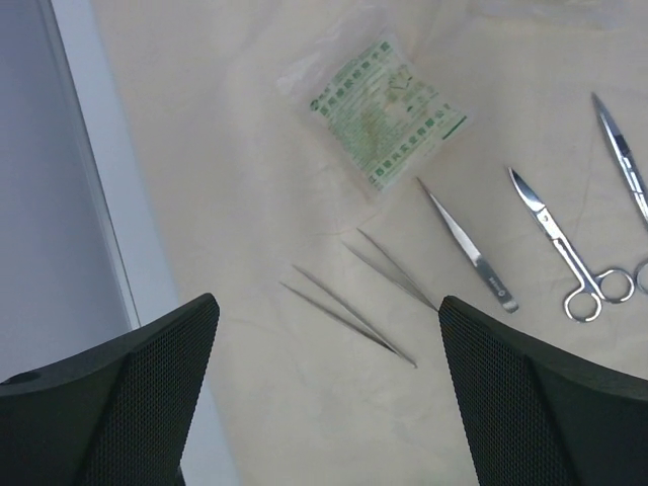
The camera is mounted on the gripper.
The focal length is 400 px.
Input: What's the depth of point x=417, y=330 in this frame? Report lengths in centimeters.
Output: 32.3 cm, roughly.
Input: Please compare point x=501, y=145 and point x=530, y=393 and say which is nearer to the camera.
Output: Should be point x=530, y=393.
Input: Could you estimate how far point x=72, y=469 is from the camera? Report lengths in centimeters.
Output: Maybe 6.7 cm.
